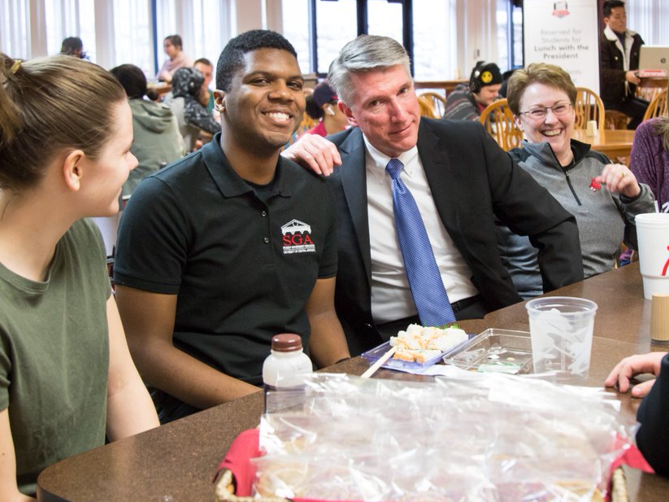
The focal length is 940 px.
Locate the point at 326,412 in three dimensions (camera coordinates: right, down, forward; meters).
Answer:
(-0.01, 0.19, 1.14)

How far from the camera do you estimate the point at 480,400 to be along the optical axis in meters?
1.14

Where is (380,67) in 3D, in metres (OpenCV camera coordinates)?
(0.12, -0.47, 2.39)

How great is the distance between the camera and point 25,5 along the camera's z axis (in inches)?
405

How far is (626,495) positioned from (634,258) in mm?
1892

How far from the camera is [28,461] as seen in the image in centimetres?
141

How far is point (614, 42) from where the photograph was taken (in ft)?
28.7

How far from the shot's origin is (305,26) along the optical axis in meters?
12.8

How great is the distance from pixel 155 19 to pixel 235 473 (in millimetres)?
10923

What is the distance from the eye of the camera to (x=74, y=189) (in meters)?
1.44

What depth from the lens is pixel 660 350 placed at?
165 cm

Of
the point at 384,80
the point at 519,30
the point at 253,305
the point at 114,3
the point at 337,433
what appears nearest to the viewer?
the point at 337,433

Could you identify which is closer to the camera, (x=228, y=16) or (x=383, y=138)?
(x=383, y=138)

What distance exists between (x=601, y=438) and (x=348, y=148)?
1542 millimetres

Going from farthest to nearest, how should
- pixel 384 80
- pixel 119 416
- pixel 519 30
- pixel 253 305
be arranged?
pixel 519 30 > pixel 384 80 > pixel 253 305 > pixel 119 416

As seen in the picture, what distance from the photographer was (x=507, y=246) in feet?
9.19

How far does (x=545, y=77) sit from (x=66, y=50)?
6.76m

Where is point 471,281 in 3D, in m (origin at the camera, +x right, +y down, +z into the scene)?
(0.36, 0.08, 2.48)

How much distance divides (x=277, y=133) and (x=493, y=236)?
709 mm

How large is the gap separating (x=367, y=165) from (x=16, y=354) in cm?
129

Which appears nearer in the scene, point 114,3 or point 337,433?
point 337,433

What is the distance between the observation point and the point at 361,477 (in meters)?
1.00

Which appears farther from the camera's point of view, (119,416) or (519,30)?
(519,30)
